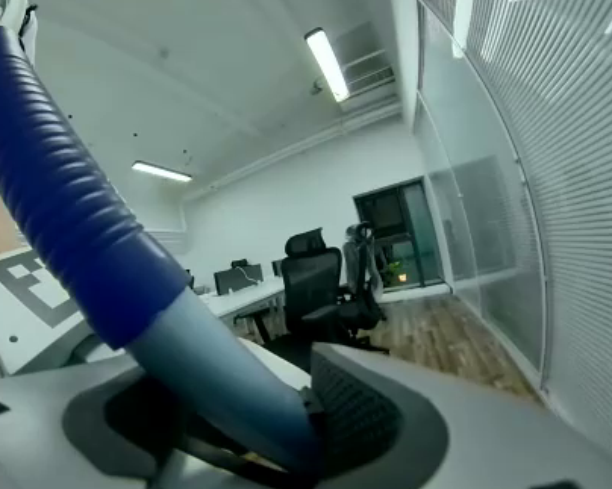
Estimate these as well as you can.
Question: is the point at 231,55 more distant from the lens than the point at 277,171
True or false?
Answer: False.

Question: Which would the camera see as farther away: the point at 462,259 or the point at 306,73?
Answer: The more distant is the point at 306,73.

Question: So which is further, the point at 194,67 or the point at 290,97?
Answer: The point at 290,97 sits farther back.

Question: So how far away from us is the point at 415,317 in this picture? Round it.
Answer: Around 2.7 m.

